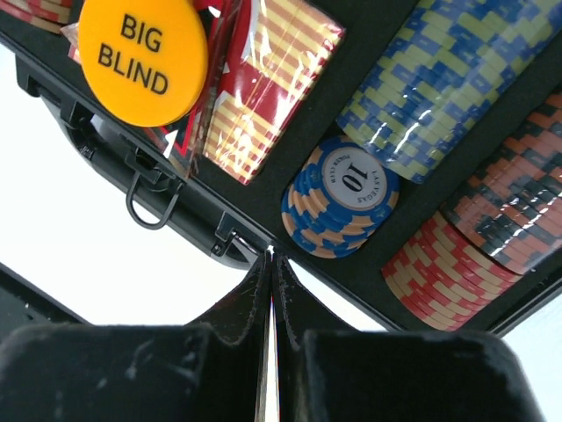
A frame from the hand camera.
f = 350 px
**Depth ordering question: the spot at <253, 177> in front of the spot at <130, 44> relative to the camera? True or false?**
false

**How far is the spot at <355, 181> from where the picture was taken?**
It's 13.1 cm away.

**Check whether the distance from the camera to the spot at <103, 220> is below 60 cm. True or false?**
true

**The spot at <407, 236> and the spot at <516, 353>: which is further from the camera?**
The spot at <516, 353>, by depth.

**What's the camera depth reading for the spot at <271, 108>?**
12.3 cm or so.

